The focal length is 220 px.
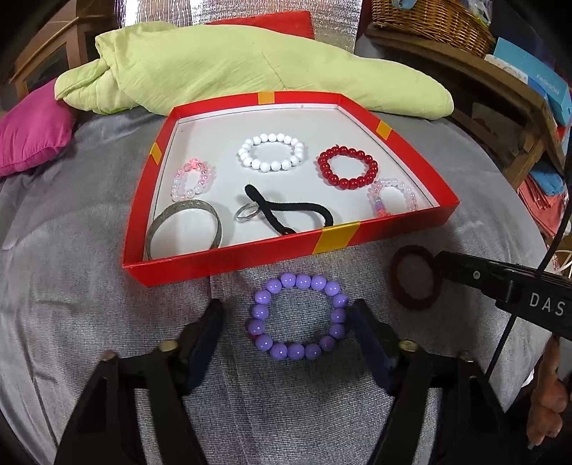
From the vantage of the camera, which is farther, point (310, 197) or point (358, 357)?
point (310, 197)

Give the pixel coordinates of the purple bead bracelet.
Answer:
[298,318]

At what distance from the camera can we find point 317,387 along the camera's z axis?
0.10 m

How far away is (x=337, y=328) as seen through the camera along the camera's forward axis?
11.8 cm

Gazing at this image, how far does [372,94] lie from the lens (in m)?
0.31

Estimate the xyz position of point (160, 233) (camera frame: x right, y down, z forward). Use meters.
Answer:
(-0.099, -0.009, 0.154)

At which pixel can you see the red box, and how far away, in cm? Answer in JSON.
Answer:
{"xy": [250, 258], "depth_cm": 13.1}

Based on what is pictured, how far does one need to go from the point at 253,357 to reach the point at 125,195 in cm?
20.2

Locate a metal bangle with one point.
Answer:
(184, 227)

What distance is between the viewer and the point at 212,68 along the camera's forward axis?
0.821ft

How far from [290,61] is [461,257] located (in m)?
0.37

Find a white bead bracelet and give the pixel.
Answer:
[271, 152]

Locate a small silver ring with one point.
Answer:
(245, 213)

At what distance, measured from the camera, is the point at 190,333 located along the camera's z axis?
8.1 cm

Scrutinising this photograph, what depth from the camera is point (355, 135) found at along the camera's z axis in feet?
0.82

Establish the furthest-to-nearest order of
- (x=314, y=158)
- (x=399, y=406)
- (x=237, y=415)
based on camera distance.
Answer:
(x=314, y=158) > (x=237, y=415) > (x=399, y=406)

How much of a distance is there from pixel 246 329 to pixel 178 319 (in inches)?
1.73

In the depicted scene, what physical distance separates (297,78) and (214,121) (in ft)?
0.53

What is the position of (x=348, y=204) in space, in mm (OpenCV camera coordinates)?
(51, -34, 173)

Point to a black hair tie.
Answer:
[296, 211]

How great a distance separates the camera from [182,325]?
0.387 ft

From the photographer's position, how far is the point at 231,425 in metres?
0.09

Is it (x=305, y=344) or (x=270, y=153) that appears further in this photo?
(x=270, y=153)
